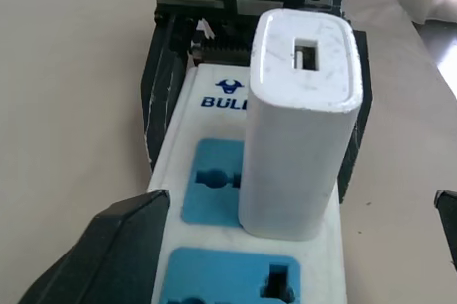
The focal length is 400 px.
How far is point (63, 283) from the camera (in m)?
0.062
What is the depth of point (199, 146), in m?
0.126
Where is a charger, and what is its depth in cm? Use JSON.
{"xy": [299, 125], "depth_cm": 7.7}
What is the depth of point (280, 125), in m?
0.078
